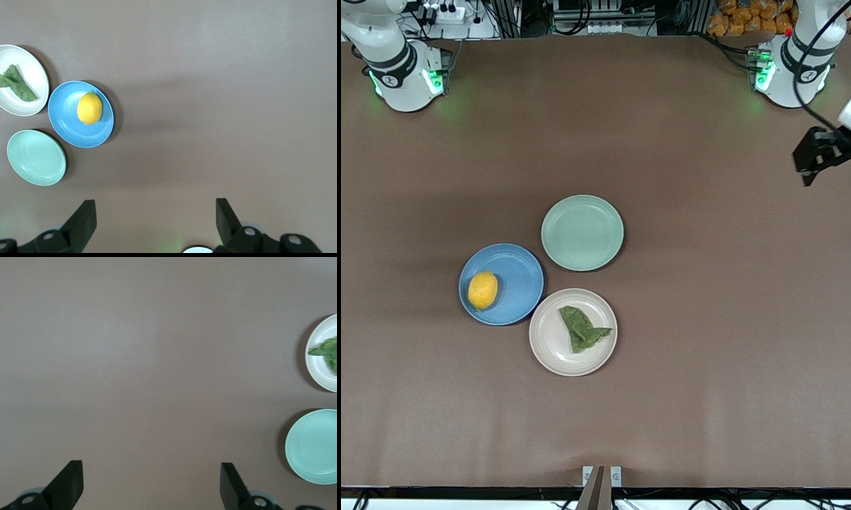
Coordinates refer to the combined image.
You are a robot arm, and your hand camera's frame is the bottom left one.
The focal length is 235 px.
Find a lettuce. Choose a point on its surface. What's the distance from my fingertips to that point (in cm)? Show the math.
Where the fingertips would meet: at (152, 473), depth ≈ 16.4 cm
Lettuce: at (336, 354), depth ≈ 57.1 cm
Forward = object depth − fingertip depth = 57.1 − 16.4 = 40.7 cm
Right of the fingertips ≈ 42.9 cm
Down from the fingertips ≈ -13.8 cm
Distance = √(forward² + right² + down²) = √(40.7² + 42.9² + (-13.8)²) = 60.7 cm
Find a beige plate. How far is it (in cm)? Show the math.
Pixel: (320, 368)
Edge pixels: (331, 315), (331, 391)
Apparent span = 391 − 315 = 76 px
True span ≈ 18.4 cm
Depth = focal length × true span / apparent span = 235 × 18.4 / 76 = 56.9 cm
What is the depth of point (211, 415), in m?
0.63
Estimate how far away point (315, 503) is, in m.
0.63
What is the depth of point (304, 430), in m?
0.60
